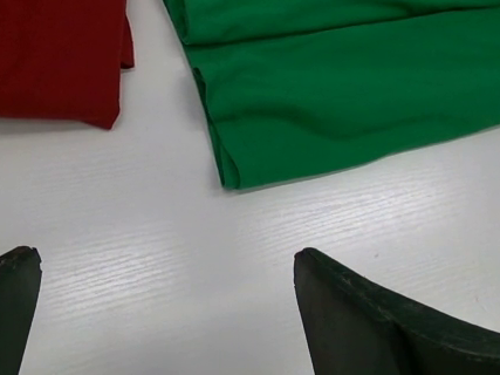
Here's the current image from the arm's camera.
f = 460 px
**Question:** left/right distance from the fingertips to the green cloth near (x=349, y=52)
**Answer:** About 5.5 in right.

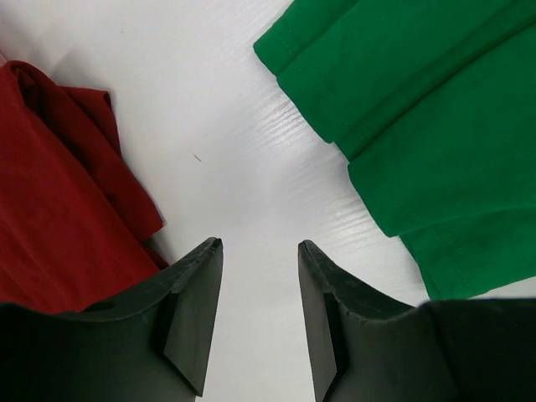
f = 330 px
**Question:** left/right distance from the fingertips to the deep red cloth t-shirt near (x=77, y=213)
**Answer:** About 5.0 in left.

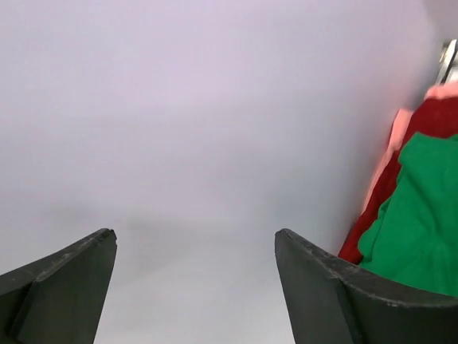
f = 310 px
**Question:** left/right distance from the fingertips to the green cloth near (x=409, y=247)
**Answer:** About 7.8 in right.

